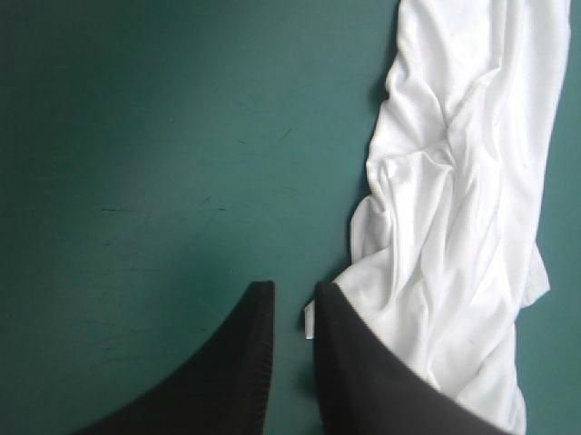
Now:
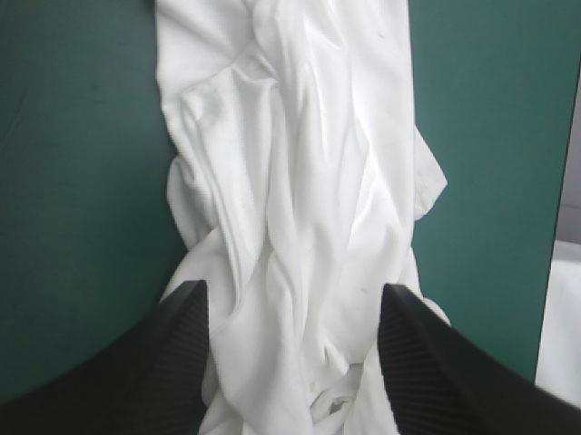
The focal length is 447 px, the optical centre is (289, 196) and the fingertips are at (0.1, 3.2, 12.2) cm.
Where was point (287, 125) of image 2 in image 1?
[452, 200]
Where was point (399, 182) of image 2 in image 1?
[516, 272]
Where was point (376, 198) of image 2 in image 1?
[496, 275]
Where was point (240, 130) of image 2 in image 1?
[416, 192]
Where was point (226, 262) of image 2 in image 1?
[386, 274]
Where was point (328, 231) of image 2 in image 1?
[465, 279]
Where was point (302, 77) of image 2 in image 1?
[475, 170]
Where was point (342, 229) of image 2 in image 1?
[474, 283]
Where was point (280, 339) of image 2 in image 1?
[417, 336]
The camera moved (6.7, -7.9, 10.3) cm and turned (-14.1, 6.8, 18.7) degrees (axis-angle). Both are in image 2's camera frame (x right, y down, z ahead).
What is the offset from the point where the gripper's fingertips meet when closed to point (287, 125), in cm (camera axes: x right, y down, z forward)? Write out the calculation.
Match in image 1: (452, 200)
Lens distortion: small
Without the rotation = (452, 200) rotated by (14.1, -6.8, -18.7) degrees = (375, 47)
Shift in x = 375 - 287 = 88 px
Pixels from centre = 375 - 289 = 86 px
Depth = (focal length * move right - pixels from centre * move ahead) / shift = (447 * 6.7 - 86 * 10.3) / 88 = (2994.9 - 885.8) / 88 = 2109.1 / 88 = 24.0 cm
Right of the camera = (x - centre x) * depth / focal length = (287 - 289) * 24.0 / 447 = -0.1 cm
Down from the camera = (y - centre y) * depth / focal length = (125 - 196) * 24.0 / 447 = -3.8 cm
From the fingertips = (right, down, depth) - fingertips = (-0.1, -3.8, 24.0) - (0.1, 3.2, 12.2) = (-0.2, -7.0, 11.8) cm
Between the fingers? no
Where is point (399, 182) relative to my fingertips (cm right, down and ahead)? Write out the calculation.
Match in image 1: (516, 272)
Lens distortion: small
Without the rotation = (516, 272) rotated by (14.1, -6.8, -18.7) degrees = (449, 97)
Shift in y = 97 - 182 = -85 px
Pixels from centre = 97 - 196 = -99 px
Depth = (focal length * move down - pixels from centre * move ahead) / shift = (447 * (-7.9) - (-99) * 10.3) / (-85) = (-3531.3 - (-1019.7)) / (-85) = -2511.6 / (-85) = 29.5 cm
Right of the camera = (x - centre x) * depth / focal length = (399 - 289) * 29.5 / 447 = 7.3 cm
Down from the camera = (y - centre y) * depth / focal length = (182 - 196) * 29.5 / 447 = -0.9 cm
From the fingertips = (right, down, depth) - fingertips = (7.3, -0.9, 29.5) - (0.1, 3.2, 12.2) = (7.2, -4.1, 17.3) cm
Between the fingers? no
